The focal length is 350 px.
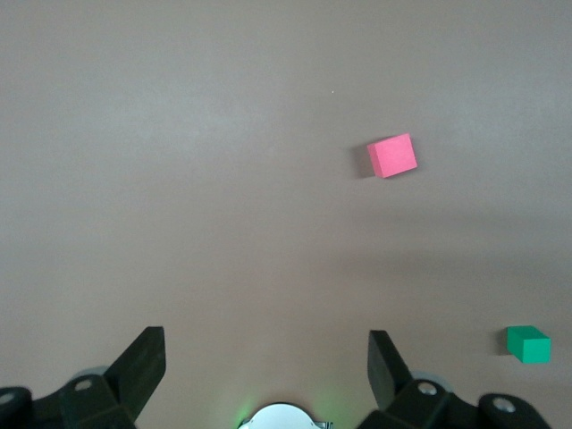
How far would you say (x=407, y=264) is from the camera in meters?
0.670

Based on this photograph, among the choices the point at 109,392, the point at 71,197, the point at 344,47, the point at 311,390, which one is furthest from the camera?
the point at 311,390

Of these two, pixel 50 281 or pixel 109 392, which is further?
pixel 50 281

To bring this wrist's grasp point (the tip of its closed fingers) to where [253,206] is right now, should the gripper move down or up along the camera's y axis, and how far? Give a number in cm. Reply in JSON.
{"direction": "up", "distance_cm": 8.4}

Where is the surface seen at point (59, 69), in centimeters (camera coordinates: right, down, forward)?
(-41.8, -27.2, 62.5)

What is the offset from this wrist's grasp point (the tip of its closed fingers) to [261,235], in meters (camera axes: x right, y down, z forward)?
(-0.042, -0.029, 0.504)

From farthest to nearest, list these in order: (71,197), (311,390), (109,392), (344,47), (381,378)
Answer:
1. (311,390)
2. (71,197)
3. (344,47)
4. (381,378)
5. (109,392)

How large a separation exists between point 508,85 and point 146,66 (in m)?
0.649

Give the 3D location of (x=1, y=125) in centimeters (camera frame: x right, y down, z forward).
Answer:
(-53.9, -17.4, 64.5)

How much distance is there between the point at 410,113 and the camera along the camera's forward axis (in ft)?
2.042

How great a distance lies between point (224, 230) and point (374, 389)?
553 millimetres

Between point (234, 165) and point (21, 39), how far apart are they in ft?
1.441

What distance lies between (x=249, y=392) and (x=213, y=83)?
24.51 inches

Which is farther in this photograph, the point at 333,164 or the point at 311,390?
the point at 311,390

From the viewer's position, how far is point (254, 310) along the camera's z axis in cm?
69.5

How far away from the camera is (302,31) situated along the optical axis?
23.75 inches

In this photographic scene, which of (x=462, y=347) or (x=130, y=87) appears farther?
(x=462, y=347)

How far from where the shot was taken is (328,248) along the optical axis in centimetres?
66.9

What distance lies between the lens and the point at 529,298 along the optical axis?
2.215 feet

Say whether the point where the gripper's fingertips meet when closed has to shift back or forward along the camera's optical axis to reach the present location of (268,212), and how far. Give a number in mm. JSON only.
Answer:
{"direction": "forward", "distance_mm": 496}

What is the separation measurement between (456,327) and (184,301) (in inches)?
21.56

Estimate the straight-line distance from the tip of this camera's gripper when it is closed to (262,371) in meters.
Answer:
0.611

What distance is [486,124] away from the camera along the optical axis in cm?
62.2

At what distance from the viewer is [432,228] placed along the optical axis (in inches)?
25.85

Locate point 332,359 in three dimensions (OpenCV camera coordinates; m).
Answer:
(0.091, 0.290, 0.709)

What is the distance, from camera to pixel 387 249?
0.666 m

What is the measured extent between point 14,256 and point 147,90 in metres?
0.429
